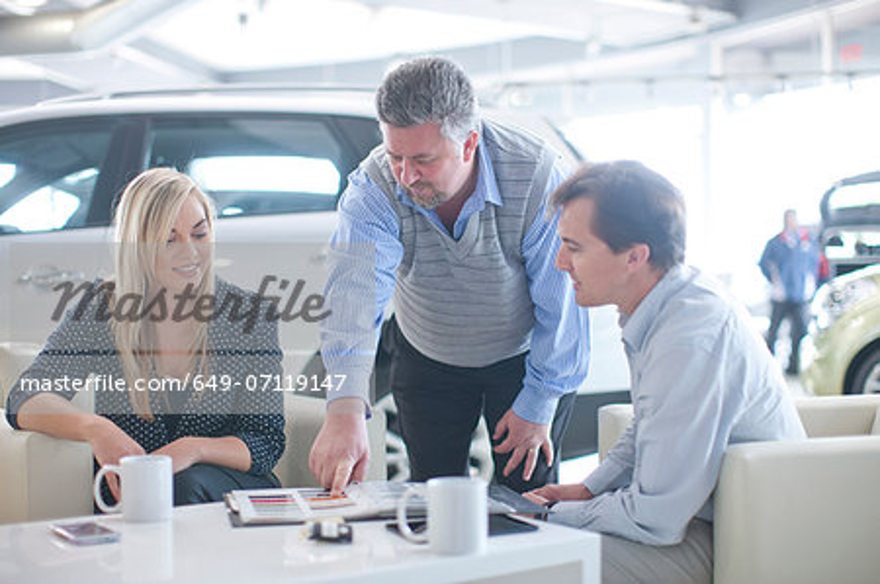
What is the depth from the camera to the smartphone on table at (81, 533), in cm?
154.0
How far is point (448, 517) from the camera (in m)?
1.37
